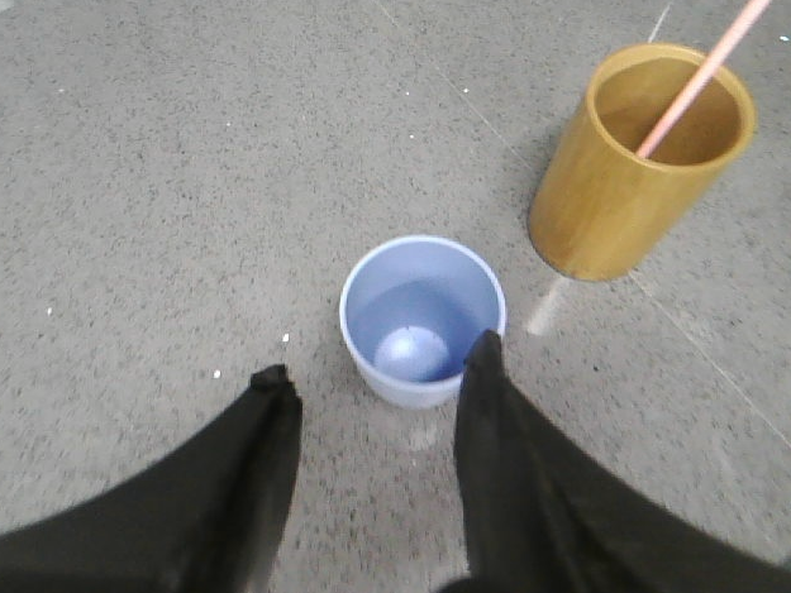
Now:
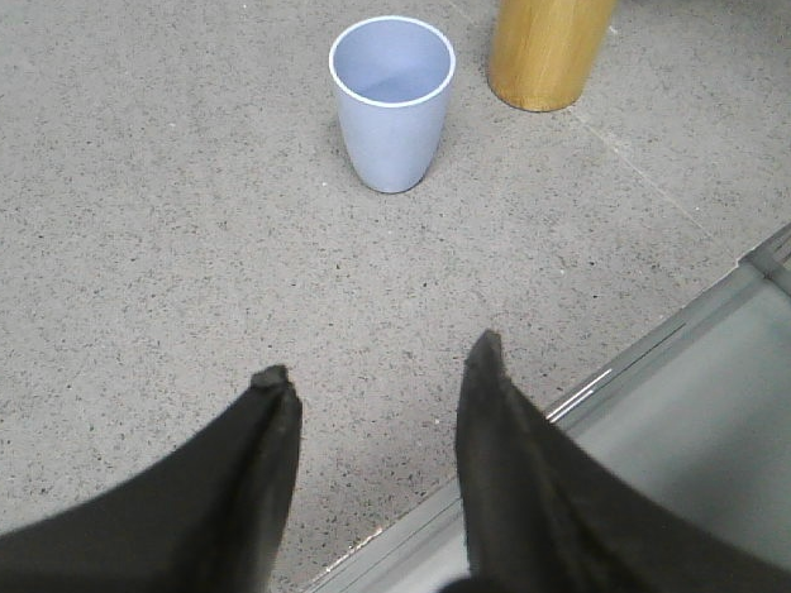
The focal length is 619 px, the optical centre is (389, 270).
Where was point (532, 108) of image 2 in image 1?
[587, 277]
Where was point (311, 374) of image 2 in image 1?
out of view
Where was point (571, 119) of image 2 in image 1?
[634, 291]
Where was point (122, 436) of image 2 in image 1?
out of view
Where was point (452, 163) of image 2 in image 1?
hidden
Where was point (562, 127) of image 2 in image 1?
[623, 302]
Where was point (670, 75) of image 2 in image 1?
[753, 223]
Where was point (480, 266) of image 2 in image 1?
hidden
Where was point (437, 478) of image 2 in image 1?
out of view
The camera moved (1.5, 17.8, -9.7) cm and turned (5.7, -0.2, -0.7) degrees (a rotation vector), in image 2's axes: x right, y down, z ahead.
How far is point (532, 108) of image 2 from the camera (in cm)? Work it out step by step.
Same point in image 1: (587, 277)
Lens distortion: small
Corrected for the turn = (587, 277) rotated by (-5.7, 0.2, 0.7) degrees = (590, 341)
Shift in y = 341 - 108 = 233 px
Pixels from centre = 341 - 270 = 71 px
Depth = (focal length × move down - pixels from centre × move ahead) / shift = (619 × 17.8 - 71 × (-9.7)) / 233 = (11018.2 - (-688.7)) / 233 = 11706.9 / 233 = 50.2 cm
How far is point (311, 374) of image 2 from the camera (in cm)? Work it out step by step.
Same point in image 1: out of view, so can't triangulate
Depth ≈ 39.5 cm
